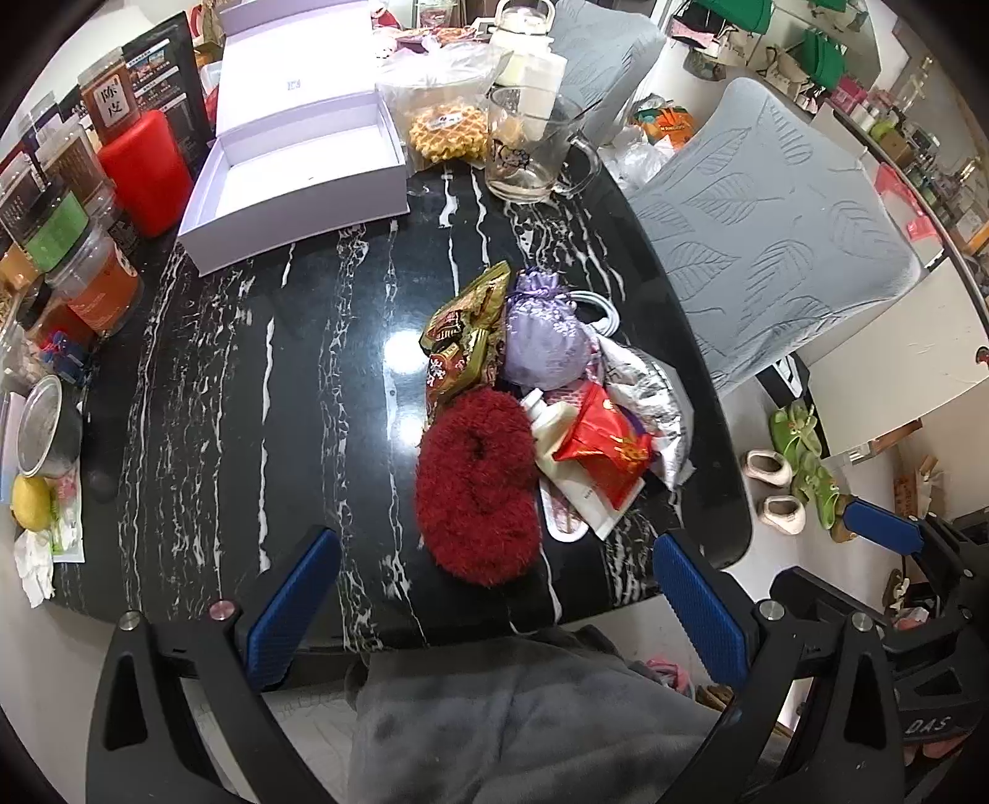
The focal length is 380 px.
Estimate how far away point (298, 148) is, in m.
0.349
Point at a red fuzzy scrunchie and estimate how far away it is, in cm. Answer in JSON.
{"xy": [473, 488], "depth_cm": 20.0}
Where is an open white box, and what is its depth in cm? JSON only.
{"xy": [296, 167], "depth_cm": 33.4}
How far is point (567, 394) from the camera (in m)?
0.259
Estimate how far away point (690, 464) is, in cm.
26.2
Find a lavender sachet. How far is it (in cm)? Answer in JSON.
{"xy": [544, 346], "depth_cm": 23.5}
